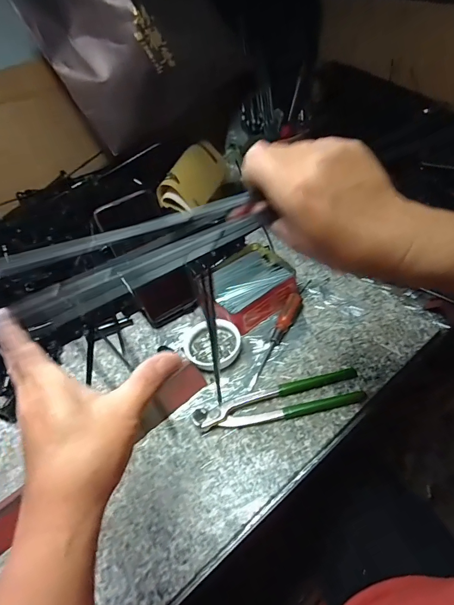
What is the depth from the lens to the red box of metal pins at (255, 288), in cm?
55.6
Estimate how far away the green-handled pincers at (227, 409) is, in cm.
44.9
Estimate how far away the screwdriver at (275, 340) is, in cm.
50.4
